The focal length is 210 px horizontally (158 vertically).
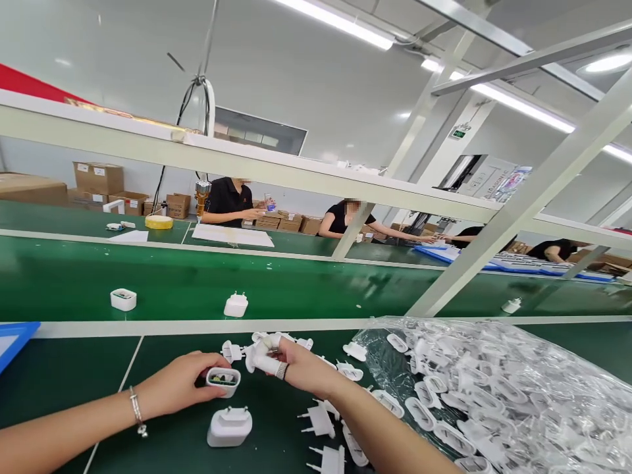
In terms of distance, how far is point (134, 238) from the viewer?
0.68 meters

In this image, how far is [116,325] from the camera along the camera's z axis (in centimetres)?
33.6

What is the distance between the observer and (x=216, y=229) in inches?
39.40

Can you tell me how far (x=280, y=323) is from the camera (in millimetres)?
455

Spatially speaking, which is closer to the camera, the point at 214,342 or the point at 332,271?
the point at 214,342

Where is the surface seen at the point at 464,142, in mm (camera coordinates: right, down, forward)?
(2811, -2444, 4896)

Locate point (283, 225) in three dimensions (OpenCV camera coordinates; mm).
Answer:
(-634, -304, 4063)

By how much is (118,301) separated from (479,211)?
82.8cm

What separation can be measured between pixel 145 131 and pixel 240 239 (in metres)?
0.76

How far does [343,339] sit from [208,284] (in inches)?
26.17

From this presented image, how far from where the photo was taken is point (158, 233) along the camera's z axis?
2.743 ft

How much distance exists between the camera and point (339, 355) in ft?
1.49

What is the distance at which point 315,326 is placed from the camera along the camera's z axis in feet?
1.57

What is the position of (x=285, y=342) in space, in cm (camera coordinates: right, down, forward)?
(-4.4, 20.6, 30.6)

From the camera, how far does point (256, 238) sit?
1018 mm

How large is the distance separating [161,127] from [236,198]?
3.645ft

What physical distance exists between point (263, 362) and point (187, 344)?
0.25 meters

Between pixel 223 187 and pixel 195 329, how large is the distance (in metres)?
1.07

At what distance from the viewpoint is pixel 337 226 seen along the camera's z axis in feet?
5.55
